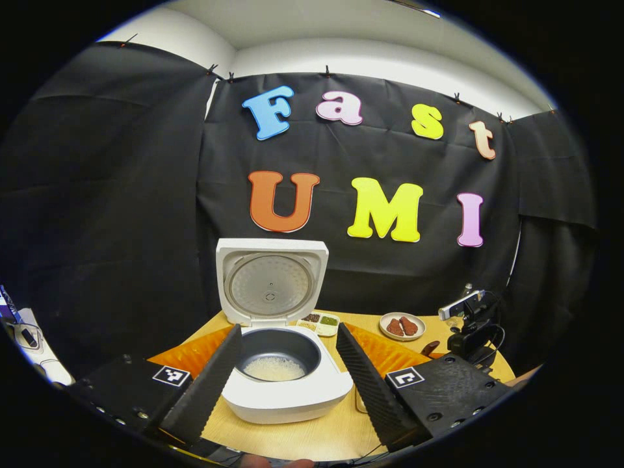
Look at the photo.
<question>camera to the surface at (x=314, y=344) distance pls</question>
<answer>I'd say 40.8 cm.</answer>
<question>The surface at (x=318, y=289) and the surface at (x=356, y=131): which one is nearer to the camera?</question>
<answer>The surface at (x=318, y=289) is in front.</answer>
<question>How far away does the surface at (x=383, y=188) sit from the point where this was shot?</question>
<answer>Maybe 85.5 cm.</answer>
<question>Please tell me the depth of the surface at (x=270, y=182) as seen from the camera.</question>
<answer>Its depth is about 86.4 cm.</answer>
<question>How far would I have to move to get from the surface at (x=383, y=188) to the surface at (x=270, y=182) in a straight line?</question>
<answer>approx 49.2 cm</answer>
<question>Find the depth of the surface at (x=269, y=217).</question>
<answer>The depth is 88.0 cm.</answer>
